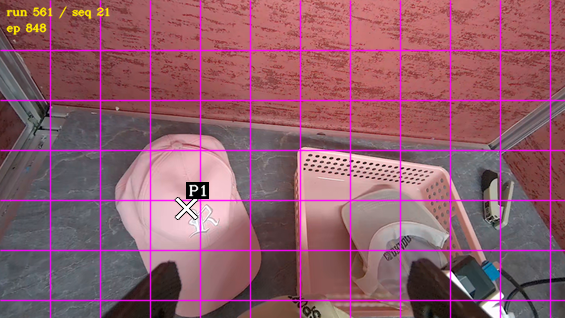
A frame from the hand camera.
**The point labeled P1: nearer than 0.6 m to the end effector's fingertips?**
yes

